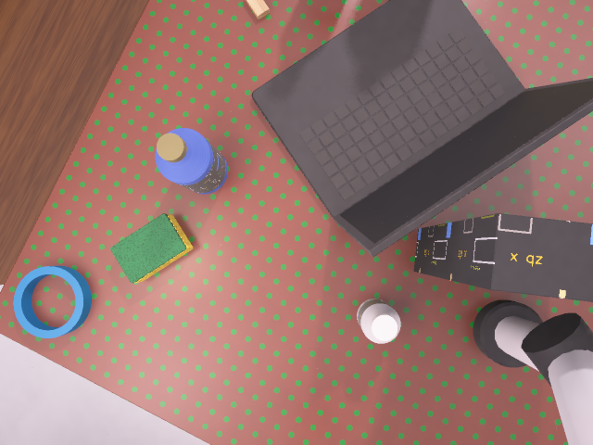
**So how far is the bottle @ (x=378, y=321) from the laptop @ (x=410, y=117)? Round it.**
0.28 m

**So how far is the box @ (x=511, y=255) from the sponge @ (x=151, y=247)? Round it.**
0.45 m

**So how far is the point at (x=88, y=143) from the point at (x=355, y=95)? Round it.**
0.39 m

